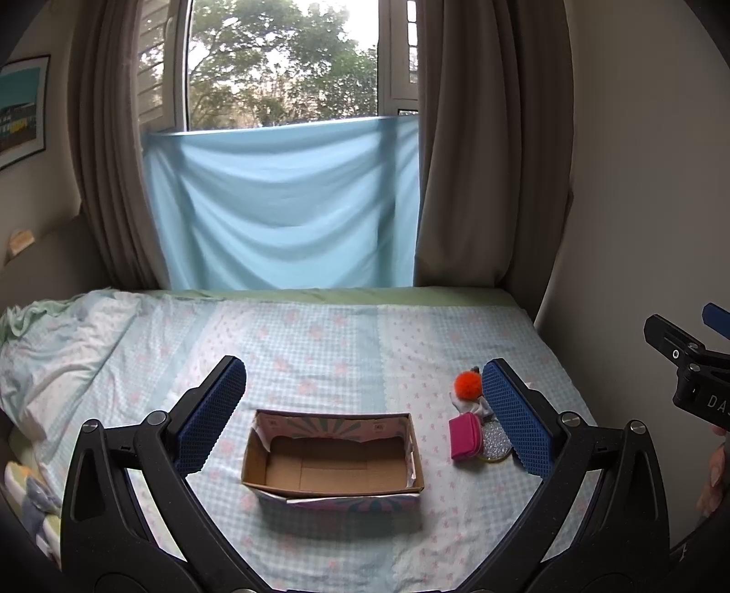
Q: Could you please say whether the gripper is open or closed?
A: The gripper is open.
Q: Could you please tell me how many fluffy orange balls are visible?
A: There is one fluffy orange ball.
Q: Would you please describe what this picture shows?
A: A black gripper with blue pads reaches over a bed with a patterned cover, where an empty cardboard box sits near a few small items, with a curtained window behind.
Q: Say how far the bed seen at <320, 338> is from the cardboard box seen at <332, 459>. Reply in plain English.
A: The vector from the bed seen at <320, 338> to the cardboard box seen at <332, 459> has a length of 38.6cm.
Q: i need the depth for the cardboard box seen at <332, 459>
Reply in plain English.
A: Measured from the camera, the cardboard box seen at <332, 459> is 49.9cm away.
